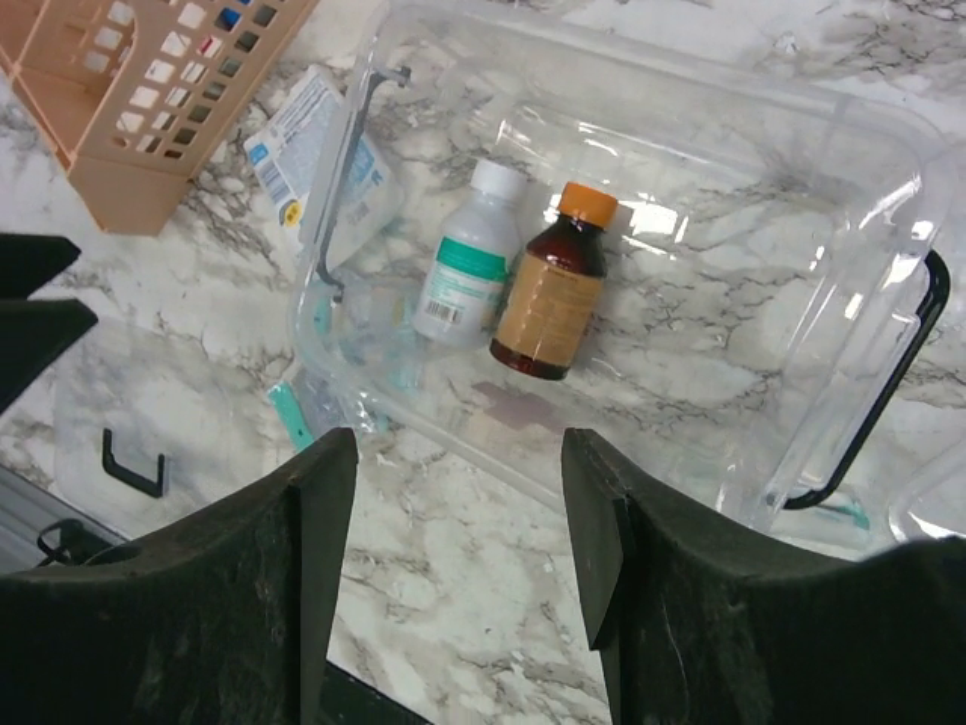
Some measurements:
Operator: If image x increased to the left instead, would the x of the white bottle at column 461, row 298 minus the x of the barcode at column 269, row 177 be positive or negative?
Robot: negative
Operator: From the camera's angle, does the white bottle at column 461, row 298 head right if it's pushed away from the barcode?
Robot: yes
